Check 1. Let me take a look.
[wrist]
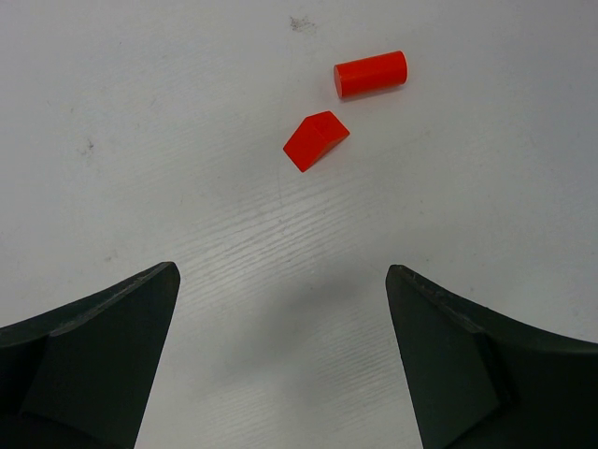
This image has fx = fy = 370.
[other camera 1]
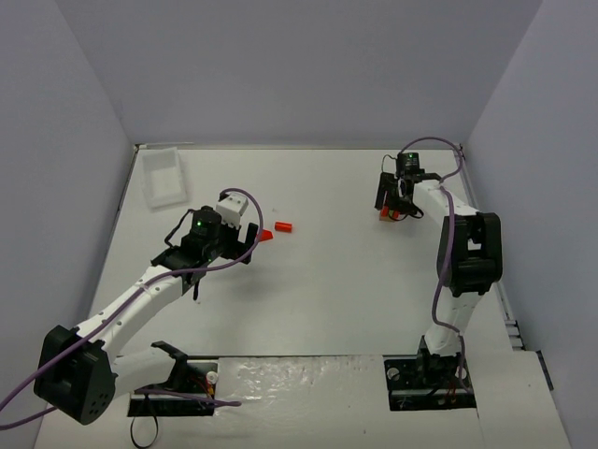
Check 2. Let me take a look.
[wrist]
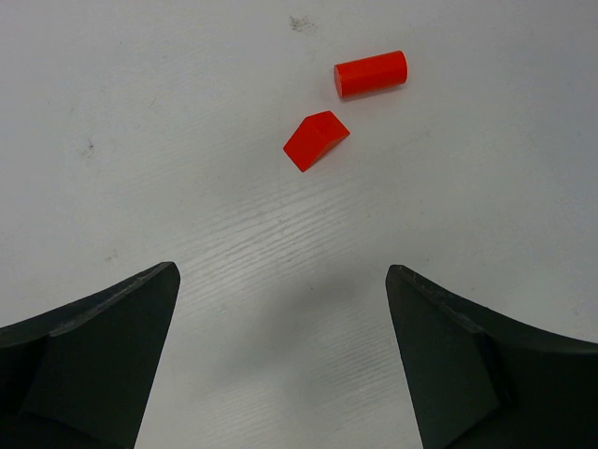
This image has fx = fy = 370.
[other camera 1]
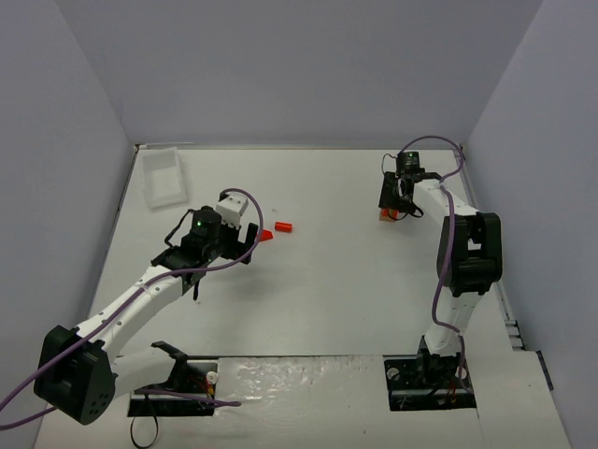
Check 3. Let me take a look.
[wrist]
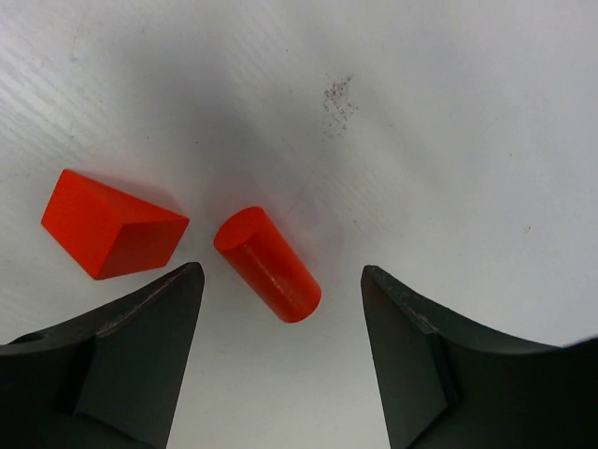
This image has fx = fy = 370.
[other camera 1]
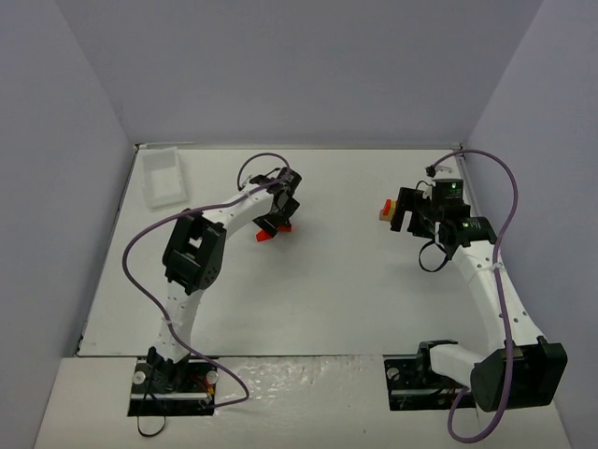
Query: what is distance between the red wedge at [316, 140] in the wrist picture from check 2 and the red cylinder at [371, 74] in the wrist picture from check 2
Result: Roughly 2.5 inches.
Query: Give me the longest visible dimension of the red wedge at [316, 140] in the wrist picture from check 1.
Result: Roughly 1.8 inches.
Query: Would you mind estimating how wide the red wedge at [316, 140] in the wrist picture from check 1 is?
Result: Roughly 1.1 inches.
